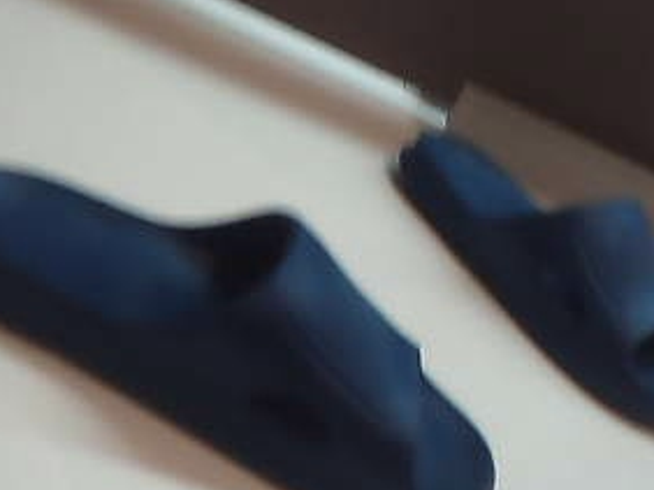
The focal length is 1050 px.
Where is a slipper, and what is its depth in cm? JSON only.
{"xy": [228, 326], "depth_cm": 42.5}
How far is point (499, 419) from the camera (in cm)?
56.9
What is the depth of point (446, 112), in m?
0.890
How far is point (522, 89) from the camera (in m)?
0.885
